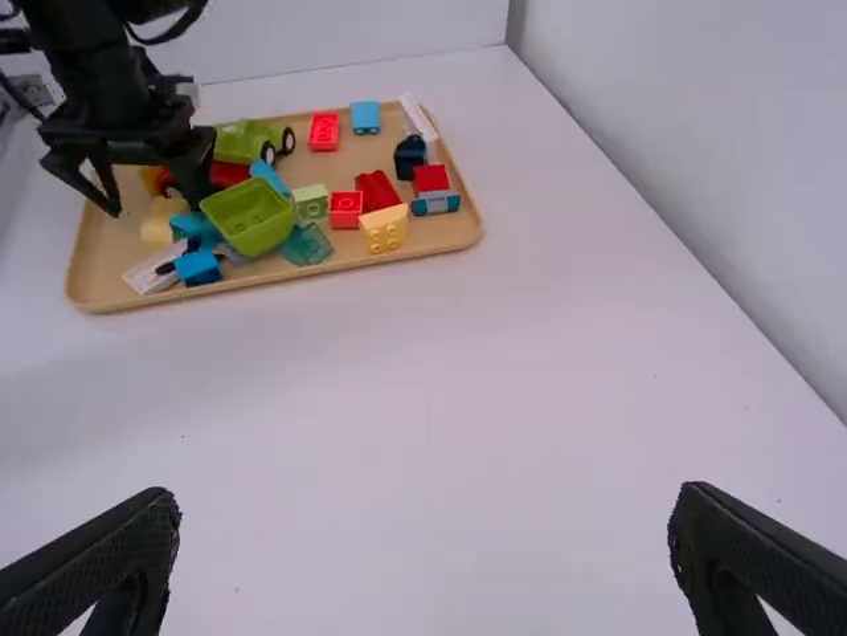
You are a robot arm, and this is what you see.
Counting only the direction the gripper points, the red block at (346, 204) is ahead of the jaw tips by 43 cm.
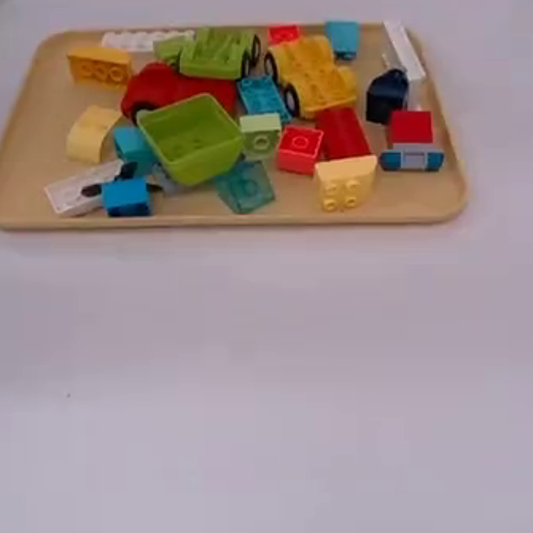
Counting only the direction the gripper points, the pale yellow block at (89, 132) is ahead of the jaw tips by 42 cm.
